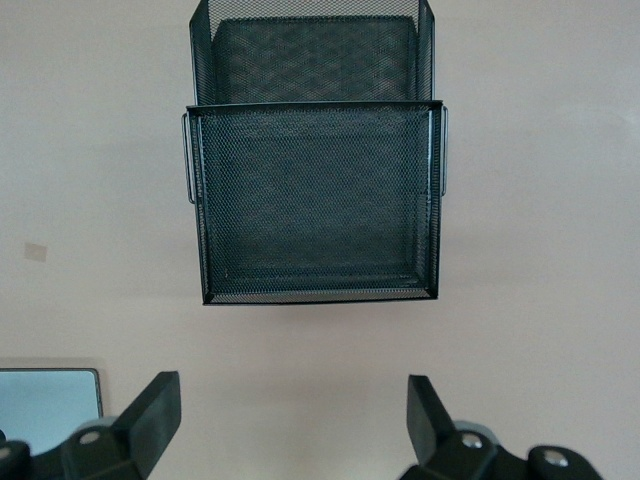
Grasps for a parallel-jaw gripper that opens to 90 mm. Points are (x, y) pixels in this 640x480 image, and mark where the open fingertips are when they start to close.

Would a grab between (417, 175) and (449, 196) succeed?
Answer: No

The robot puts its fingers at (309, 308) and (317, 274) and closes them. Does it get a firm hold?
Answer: Yes

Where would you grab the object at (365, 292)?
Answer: [[332, 268], [340, 311]]

